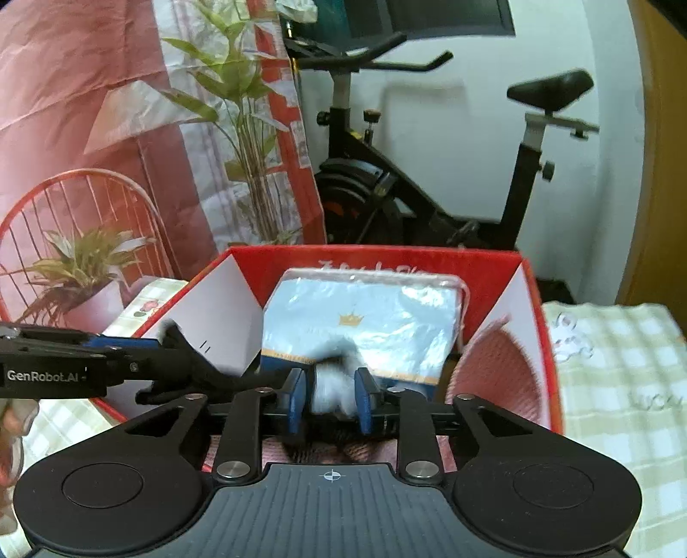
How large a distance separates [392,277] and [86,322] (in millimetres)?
597

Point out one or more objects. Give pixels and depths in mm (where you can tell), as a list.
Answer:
- light blue packet [366,318]: 261 mm
- glove [333,381]
- red box [385,253]: 282 mm

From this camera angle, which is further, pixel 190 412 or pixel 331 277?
pixel 331 277

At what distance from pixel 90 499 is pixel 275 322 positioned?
25.1cm

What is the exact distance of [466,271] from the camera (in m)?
0.260

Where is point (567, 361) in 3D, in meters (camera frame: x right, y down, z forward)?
(0.264, 0.067, 0.278)

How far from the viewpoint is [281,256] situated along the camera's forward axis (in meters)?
0.326

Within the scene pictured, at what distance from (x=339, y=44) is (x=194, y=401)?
1.539m

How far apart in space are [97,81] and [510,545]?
2.485 ft

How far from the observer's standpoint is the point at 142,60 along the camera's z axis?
441mm

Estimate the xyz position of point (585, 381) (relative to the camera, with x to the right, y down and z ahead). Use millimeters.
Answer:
(268, 85, 249)

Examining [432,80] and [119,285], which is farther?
[432,80]

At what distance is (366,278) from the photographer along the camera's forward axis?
28.6cm

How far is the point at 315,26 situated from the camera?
3.432 ft

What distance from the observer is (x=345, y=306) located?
0.901ft

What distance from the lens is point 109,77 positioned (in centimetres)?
40.1

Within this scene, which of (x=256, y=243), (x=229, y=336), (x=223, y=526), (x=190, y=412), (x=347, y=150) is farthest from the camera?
(x=347, y=150)

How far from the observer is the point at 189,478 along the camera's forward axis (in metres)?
0.050
